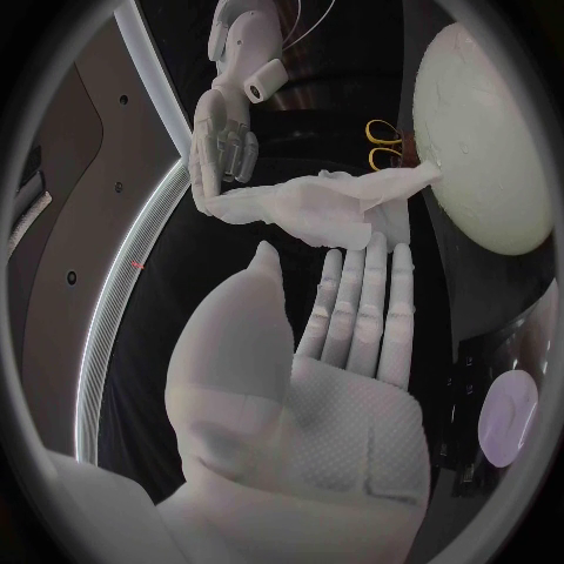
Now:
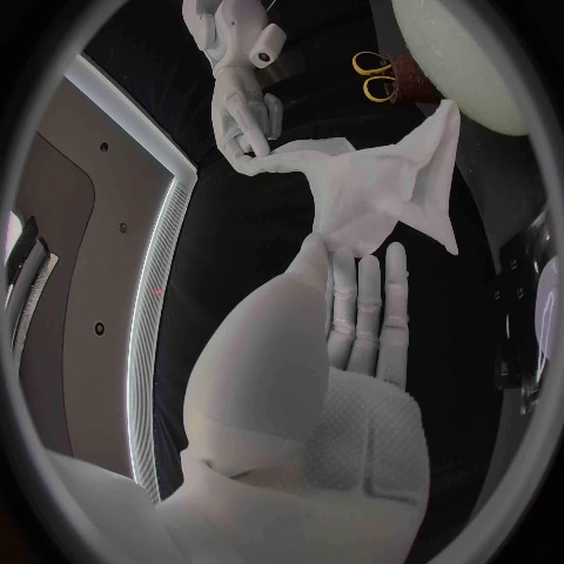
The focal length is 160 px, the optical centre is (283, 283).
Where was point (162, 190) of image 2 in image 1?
[166, 167]
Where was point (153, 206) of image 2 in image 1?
[153, 178]
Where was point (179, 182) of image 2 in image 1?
[184, 165]
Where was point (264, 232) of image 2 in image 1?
[250, 248]
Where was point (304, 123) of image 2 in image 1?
[313, 158]
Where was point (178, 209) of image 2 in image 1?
[175, 191]
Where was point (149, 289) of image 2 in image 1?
[129, 258]
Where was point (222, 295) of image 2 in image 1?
[196, 293]
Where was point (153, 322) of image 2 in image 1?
[124, 292]
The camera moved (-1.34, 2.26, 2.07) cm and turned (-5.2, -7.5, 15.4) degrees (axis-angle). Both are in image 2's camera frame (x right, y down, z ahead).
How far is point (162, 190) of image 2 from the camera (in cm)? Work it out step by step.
Match in image 1: (166, 167)
Lens distortion: too large to triangulate
Depth ~ 99.8 cm
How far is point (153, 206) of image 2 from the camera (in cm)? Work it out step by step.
Match in image 1: (153, 178)
Lens distortion: too large to triangulate
Depth ~ 94.5 cm
